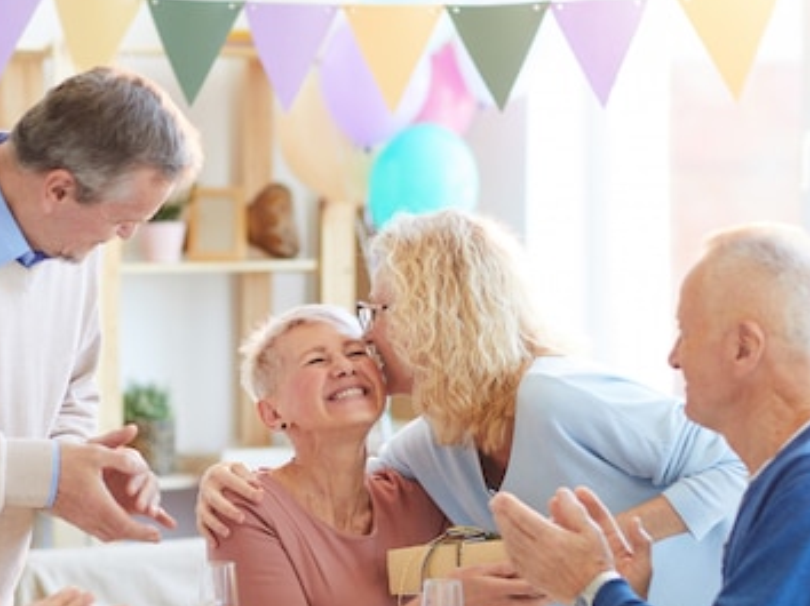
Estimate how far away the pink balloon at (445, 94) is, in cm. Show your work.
Opposite edges: (452, 41), (430, 123)
Physical span ≈ 22.4 cm
Span in the image = √((452 − 430)² + (123 − 41)²) = 85 px
Focal length ≈ 1960 px
Depth = focal length × physical span / span in the image = 1960 × 22.4 / 85 = 516.5 cm
